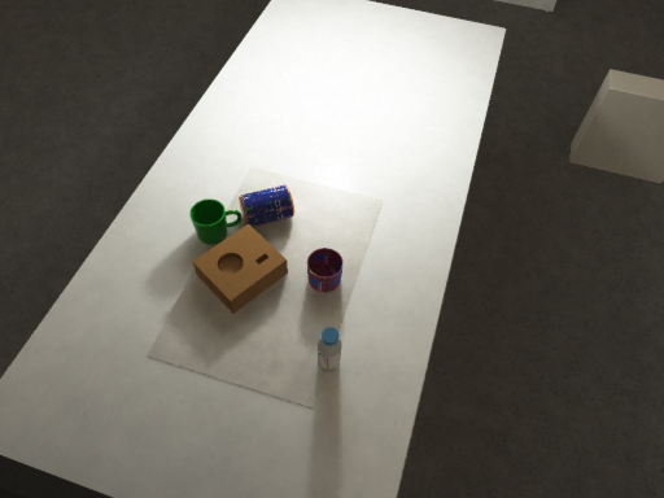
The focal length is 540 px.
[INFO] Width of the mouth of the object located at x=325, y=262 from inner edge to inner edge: 70 mm
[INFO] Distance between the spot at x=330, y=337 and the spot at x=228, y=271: 287 mm
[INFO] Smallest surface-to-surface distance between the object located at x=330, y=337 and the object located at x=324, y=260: 130 mm
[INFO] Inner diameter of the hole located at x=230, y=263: 53 mm
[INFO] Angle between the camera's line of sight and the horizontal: 55 deg
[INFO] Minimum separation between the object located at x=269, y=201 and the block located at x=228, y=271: 10 mm
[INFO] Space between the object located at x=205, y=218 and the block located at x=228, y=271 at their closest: 31 mm
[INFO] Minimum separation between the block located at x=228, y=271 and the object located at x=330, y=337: 184 mm
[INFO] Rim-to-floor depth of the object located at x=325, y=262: 57 mm
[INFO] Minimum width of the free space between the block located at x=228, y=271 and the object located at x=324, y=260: 42 mm
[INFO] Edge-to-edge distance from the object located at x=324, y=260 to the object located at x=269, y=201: 126 mm
